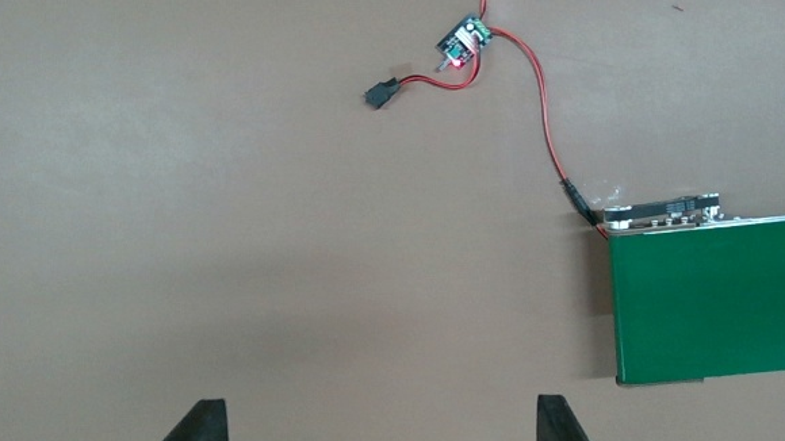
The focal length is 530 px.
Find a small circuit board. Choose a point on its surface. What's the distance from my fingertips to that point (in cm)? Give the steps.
Where the fingertips would meet: at (385, 409), depth ≈ 16.4 cm
Small circuit board: at (470, 35), depth ≈ 54.4 cm
Forward = object depth − fingertip depth = 54.4 − 16.4 = 38.0 cm
Right of the fingertips ≈ 6.4 cm
Down from the fingertips ≈ -24.5 cm
Distance = √(forward² + right² + down²) = √(38.0² + 6.4² + (-24.5)²) = 45.7 cm
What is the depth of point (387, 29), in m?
0.56
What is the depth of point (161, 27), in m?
0.57
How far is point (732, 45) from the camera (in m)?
0.54
